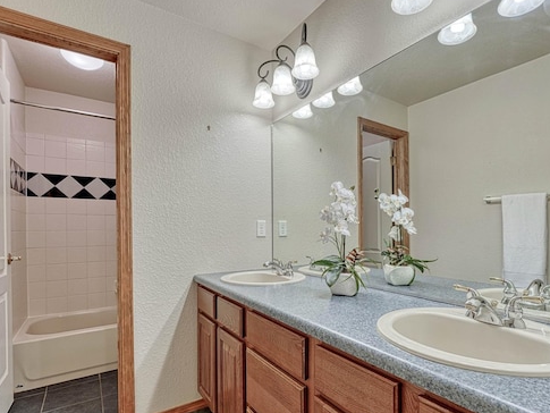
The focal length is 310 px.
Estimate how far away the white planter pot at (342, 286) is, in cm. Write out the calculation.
Edges: (328, 286), (358, 286)
Physical size ≈ 12.7 cm
Apparent size = 358 - 328 = 30 px
Depth = focal length × physical size / apparent size = 310 × 12.7 / 30 = 131.2 cm
